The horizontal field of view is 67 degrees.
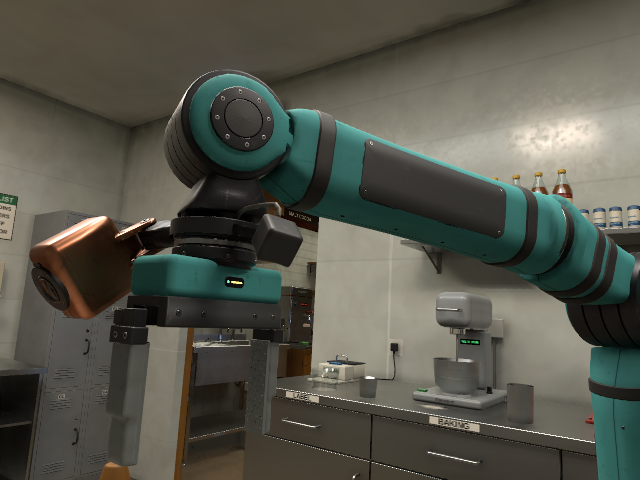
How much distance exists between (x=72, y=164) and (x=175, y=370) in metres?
1.778

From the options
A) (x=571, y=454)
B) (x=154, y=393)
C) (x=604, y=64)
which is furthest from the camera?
(x=154, y=393)

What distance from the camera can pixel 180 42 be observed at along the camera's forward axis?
2.758 meters

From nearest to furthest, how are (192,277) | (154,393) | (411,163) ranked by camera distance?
1. (192,277)
2. (411,163)
3. (154,393)

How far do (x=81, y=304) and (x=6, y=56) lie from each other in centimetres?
341.5

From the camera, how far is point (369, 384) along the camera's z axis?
1.794 metres

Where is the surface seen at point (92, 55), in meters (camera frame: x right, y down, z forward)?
(-1.400, -1.135, 2.954)

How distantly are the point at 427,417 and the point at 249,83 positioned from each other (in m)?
1.437

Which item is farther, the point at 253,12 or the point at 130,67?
the point at 130,67

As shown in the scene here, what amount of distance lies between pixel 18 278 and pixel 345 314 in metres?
2.369

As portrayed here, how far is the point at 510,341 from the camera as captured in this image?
6.768ft

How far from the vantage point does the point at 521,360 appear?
2026mm

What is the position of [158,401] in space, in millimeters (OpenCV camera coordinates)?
(-1125, 1125, 3345)

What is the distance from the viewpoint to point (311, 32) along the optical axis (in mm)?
2593

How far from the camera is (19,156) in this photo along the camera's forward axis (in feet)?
11.110

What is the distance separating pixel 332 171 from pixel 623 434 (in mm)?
483

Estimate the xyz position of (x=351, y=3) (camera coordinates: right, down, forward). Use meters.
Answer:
(0.153, -1.151, 2.336)

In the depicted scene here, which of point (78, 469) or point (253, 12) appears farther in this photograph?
point (78, 469)

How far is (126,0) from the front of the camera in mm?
2404

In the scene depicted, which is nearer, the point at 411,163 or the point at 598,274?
the point at 411,163

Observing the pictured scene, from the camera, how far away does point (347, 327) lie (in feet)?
8.358

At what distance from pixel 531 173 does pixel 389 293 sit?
87.0cm

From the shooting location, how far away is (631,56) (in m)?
1.963
